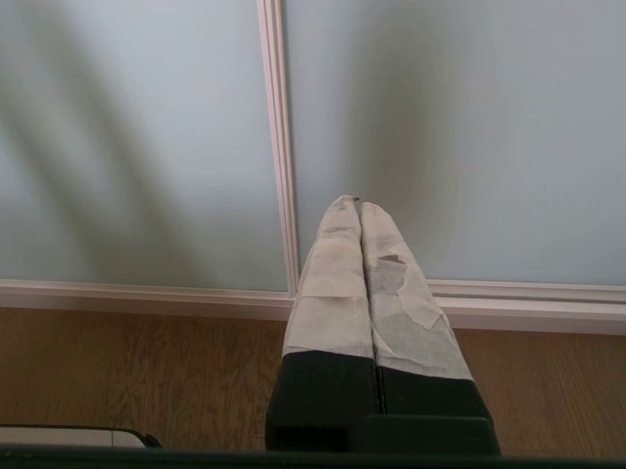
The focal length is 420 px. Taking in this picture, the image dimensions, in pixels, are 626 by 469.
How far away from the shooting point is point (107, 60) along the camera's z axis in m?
0.426

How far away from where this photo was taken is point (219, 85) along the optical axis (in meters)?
0.443

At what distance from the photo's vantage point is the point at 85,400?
2.444ft

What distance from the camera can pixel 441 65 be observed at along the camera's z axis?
1.370ft

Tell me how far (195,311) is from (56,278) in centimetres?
26.9

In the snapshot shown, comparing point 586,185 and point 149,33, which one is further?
point 586,185

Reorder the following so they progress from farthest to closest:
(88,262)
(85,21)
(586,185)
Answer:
(88,262) > (586,185) > (85,21)

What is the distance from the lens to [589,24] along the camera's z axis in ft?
1.258

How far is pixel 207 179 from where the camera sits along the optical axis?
0.558m

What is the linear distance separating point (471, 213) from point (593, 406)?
46.4 cm

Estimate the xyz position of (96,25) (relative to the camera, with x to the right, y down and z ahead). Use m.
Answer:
(-0.207, -0.200, 0.398)

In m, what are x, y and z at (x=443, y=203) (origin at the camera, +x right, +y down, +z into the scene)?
(0.183, -0.043, 0.578)

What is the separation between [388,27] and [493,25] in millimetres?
98

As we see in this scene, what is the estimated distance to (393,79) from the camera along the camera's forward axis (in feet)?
1.413

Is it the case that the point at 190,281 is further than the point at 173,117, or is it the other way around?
the point at 190,281

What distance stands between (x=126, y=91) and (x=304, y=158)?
0.695 ft

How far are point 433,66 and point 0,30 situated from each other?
1.408ft

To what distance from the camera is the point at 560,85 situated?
1.421 feet

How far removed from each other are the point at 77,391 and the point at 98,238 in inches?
11.76

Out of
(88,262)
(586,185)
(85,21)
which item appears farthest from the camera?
(88,262)

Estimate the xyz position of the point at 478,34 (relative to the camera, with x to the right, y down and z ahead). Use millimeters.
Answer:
(158, -191, 393)

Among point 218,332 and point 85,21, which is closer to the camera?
point 85,21

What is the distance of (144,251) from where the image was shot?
705mm
